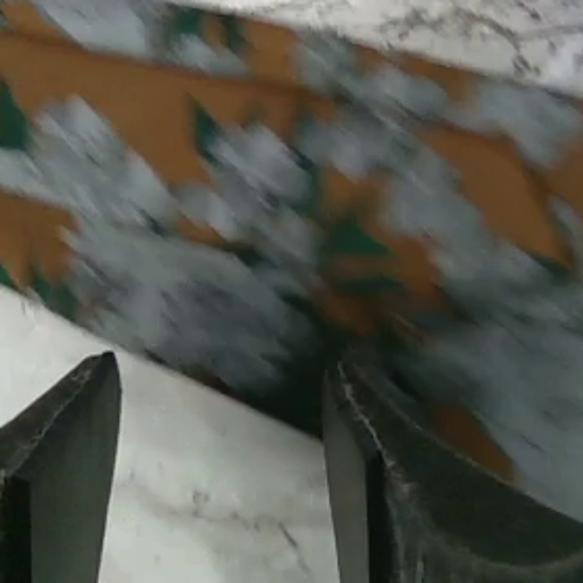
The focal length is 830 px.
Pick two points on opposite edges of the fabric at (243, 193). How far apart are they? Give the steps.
Real size ~ 6.9 cm
Opposite edges: (198, 377), (285, 29)
Size in pixels = sqrt((285 - 198)**2 + (377 - 29)**2) = 359 px
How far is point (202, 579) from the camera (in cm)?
18.0
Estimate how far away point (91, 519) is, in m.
0.131
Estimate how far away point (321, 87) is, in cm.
13.9
